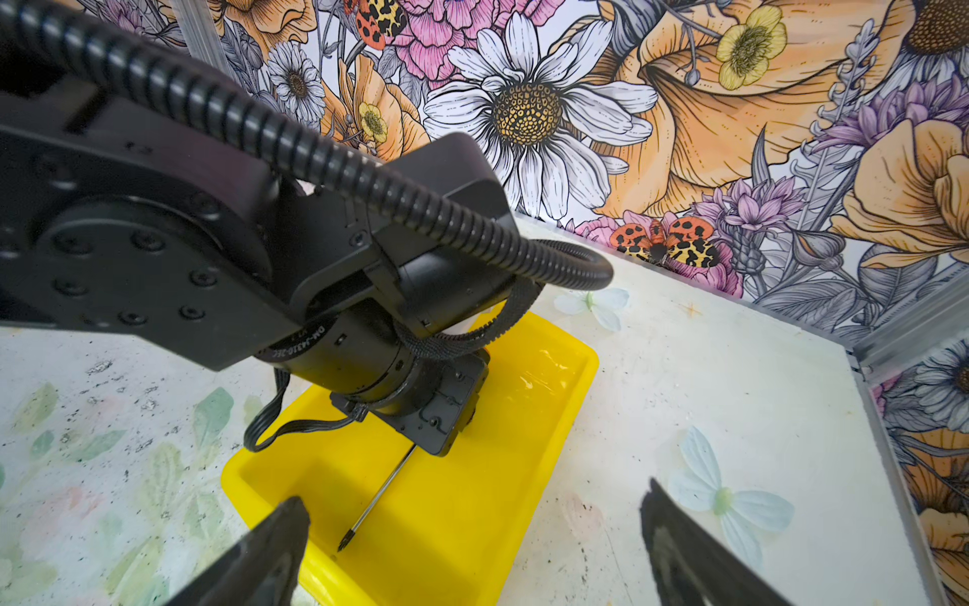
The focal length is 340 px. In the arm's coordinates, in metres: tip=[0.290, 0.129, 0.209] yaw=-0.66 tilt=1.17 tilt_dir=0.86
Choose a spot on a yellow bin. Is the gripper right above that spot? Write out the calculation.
Yellow bin: pixel (432, 550)
Going straight down, the gripper lands at: (441, 583)
Error right in the image ≈ -0.008 m
Error up in the image ≈ 0.020 m
Image right, in the arm's axes = (cos(yaw), sin(yaw)) = (cos(-0.66), sin(-0.66)) = (0.790, -0.613)
Image up, in the arm's axes = (-sin(yaw), cos(yaw)) = (0.613, 0.790)
Move = error right × image right + error up × image up = -0.008 × (0.790, -0.613) + 0.020 × (0.613, 0.790) = (0.006, 0.021) m
Target = tip + move = (0.290, 0.129) + (0.006, 0.021) = (0.296, 0.150) m
Length of the move = √(0.006² + 0.021²) = 0.022 m
Lined up (within 0.02 m)? 0.022 ≥ 0.02, so no
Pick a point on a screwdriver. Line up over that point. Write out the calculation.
Screwdriver: pixel (351, 533)
Going straight down, the gripper lands at: (441, 583)
Error right in the image ≈ -0.070 m
Error up in the image ≈ 0.029 m
Image right, in the arm's axes = (cos(yaw), sin(yaw)) = (cos(-0.66), sin(-0.66)) = (0.790, -0.613)
Image up, in the arm's axes = (-sin(yaw), cos(yaw)) = (0.613, 0.790)
Move = error right × image right + error up × image up = -0.070 × (0.790, -0.613) + 0.029 × (0.613, 0.790) = (-0.038, 0.066) m
Target = tip + move = (0.290, 0.129) + (-0.038, 0.066) = (0.252, 0.195) m
Length of the move = √((-0.038)² + 0.066²) = 0.076 m
Lined up before moving (within 0.02 m)? 0.076 ≥ 0.02, so no
